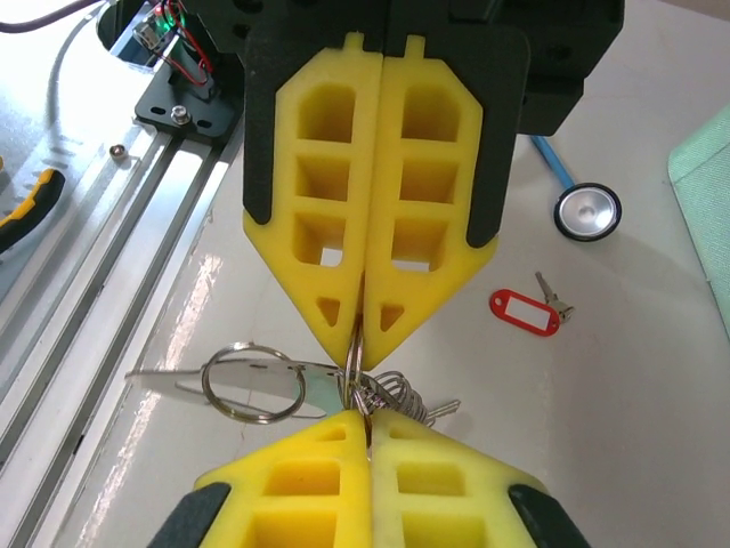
**Starting from the middle of the photo, should the arm slide right or left to touch the round metal disc?**
right

**Scanning upward from the bottom edge of the image, which of the round metal disc or the red-tagged key at (526,313) do you hit first?**
the red-tagged key

**If the robot kept only the right half of the image, would the round metal disc still be visible?**
yes

